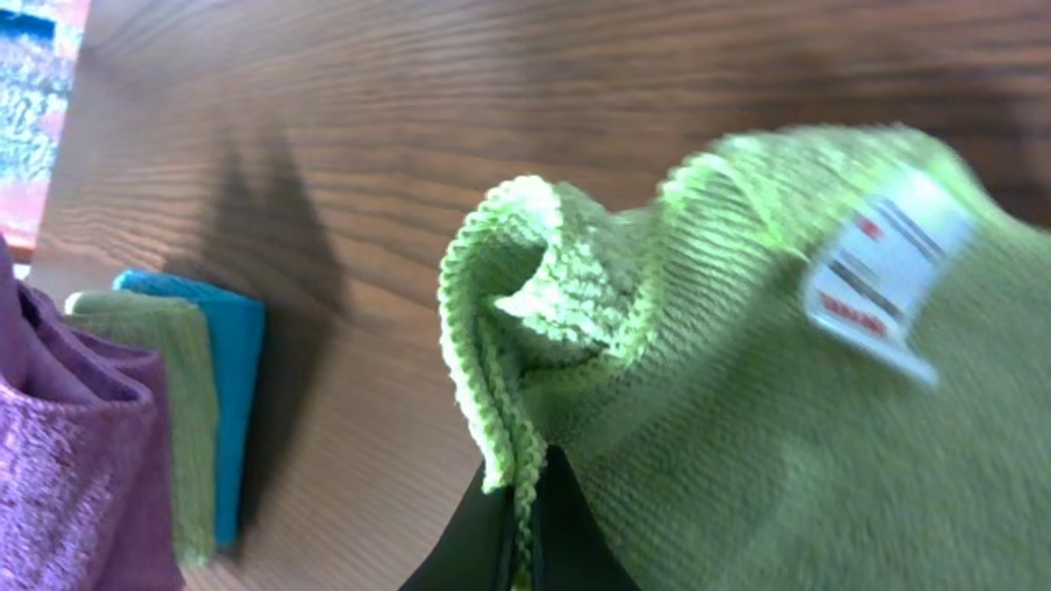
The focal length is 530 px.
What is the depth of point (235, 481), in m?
0.258
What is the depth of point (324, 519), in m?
0.225
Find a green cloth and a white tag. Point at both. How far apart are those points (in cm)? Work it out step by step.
Green cloth: pixel (790, 473), depth ≈ 11.4 cm
White tag: pixel (904, 263), depth ≈ 10.5 cm
Gap across the image ≈ 4.8 cm
Depth gap = 11.4 − 10.5 = 0.9 cm
Straight-line distance = √(gap across the image² + depth gap²) = √(4.8² + 0.9²) = 4.9 cm
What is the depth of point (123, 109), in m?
0.466
